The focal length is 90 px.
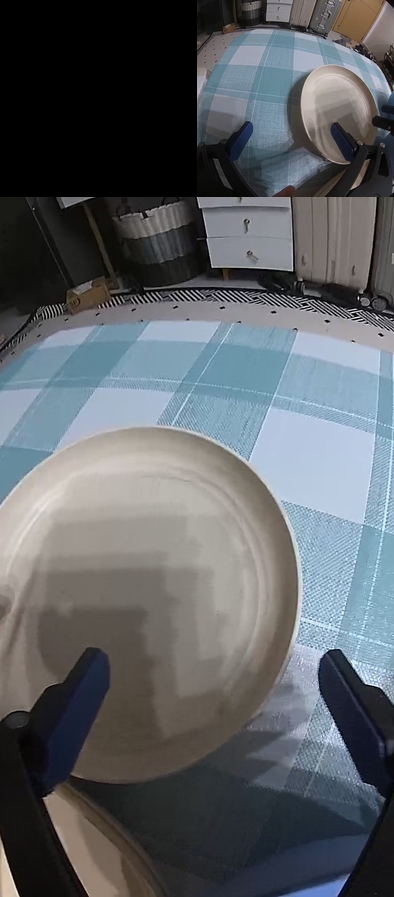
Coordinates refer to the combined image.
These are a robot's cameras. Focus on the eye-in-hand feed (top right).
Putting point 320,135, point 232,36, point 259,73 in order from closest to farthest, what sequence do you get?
point 320,135
point 259,73
point 232,36

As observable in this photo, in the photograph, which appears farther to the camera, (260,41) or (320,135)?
(260,41)

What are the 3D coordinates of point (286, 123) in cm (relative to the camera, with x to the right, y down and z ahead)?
(-1.6, 4.5, 16.5)

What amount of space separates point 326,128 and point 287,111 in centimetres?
8.6

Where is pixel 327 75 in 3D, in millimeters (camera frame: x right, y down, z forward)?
(81, -56, 218)

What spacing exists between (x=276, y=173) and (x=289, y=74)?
21.0cm

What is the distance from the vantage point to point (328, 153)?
14.6cm

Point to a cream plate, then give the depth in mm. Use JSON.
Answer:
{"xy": [338, 104], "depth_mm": 204}

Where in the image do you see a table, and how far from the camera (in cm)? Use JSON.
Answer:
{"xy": [266, 84], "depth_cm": 18.9}

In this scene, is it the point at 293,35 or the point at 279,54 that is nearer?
the point at 279,54

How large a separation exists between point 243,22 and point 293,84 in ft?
6.633

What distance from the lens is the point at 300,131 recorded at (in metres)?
0.164

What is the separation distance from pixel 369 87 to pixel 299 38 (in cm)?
33.2

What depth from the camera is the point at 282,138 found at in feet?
0.499

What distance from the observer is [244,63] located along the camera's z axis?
0.201 m

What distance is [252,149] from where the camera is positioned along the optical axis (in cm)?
13.2

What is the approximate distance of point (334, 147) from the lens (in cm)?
15.8

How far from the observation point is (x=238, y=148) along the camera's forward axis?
0.070 m

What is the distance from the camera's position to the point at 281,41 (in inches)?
10.41
